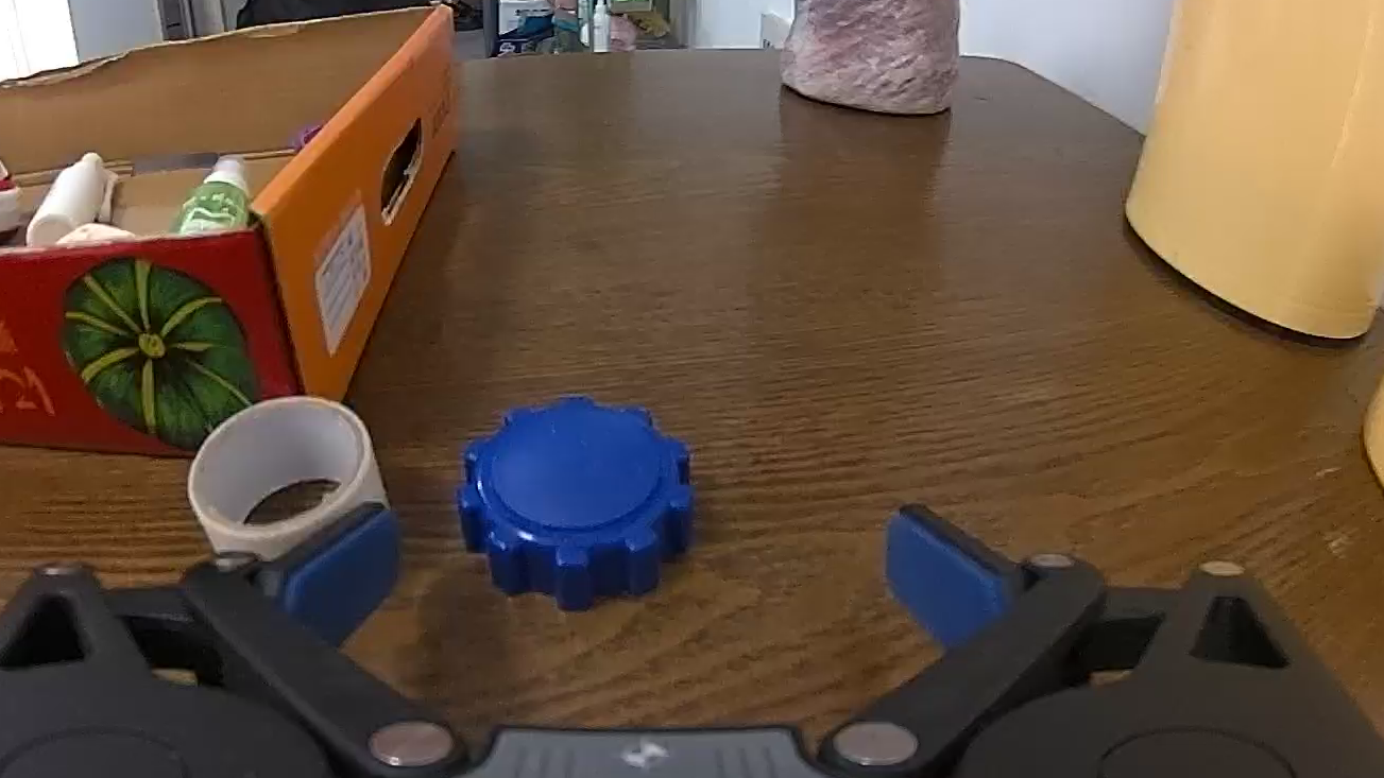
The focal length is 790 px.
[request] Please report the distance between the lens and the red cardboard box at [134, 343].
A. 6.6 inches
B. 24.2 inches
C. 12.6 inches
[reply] A
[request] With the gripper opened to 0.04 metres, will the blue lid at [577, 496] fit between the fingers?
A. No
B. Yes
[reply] A
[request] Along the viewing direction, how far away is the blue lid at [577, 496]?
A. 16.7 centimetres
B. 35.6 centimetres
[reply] A
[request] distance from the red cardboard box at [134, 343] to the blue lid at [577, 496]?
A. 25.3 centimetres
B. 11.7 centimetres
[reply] B
